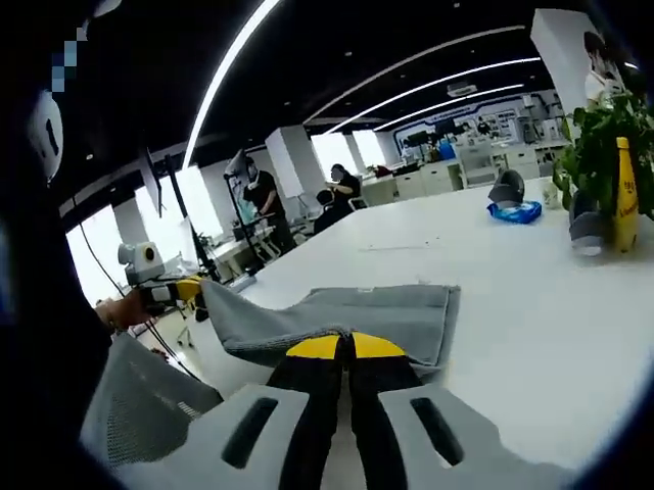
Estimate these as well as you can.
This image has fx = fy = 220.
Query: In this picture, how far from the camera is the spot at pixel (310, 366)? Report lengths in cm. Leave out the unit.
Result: 7
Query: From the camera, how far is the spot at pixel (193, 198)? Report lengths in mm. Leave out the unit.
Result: 3859
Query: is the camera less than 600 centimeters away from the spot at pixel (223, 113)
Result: yep
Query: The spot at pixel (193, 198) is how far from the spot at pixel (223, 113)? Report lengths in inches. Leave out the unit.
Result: 79
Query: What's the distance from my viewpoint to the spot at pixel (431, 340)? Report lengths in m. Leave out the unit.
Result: 0.25
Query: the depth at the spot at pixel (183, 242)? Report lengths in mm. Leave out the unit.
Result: 850
